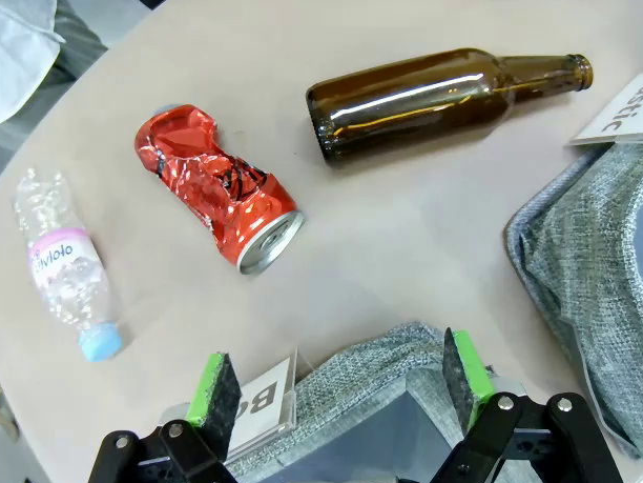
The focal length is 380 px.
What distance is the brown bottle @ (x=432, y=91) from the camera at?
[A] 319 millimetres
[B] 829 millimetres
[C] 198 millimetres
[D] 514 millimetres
[C]
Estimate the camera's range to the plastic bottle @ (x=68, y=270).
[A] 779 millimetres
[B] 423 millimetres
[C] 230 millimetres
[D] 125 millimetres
[C]
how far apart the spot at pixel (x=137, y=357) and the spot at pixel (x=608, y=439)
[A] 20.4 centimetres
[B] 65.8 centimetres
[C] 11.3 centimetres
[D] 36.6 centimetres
[D]
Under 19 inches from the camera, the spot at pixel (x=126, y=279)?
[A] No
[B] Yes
[B]
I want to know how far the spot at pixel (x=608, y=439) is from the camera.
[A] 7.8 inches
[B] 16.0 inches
[A]
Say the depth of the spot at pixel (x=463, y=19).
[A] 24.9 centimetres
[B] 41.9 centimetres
[A]
